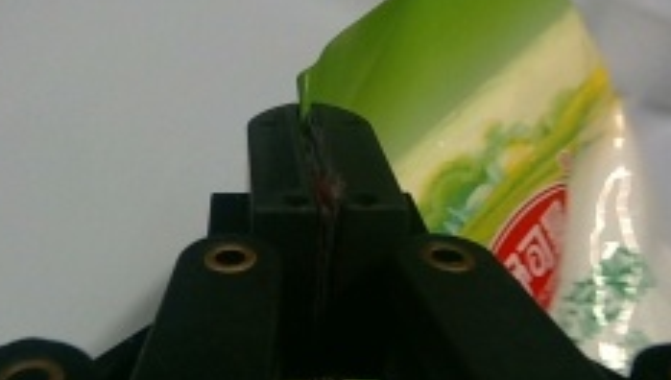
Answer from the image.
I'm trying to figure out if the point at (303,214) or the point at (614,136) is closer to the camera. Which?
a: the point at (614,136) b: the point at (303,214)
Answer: b
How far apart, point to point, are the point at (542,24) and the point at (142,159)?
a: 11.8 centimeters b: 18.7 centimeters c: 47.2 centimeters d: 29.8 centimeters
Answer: b
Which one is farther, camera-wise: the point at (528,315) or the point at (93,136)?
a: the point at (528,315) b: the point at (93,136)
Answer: b
